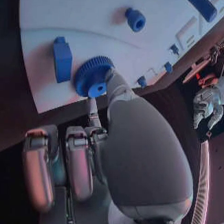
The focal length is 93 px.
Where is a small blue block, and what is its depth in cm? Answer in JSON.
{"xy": [61, 58], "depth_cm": 5.1}
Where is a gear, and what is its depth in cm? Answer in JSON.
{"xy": [95, 76], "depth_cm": 10.9}
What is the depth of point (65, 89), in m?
0.12
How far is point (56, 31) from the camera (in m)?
0.05
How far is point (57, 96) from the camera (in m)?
0.12
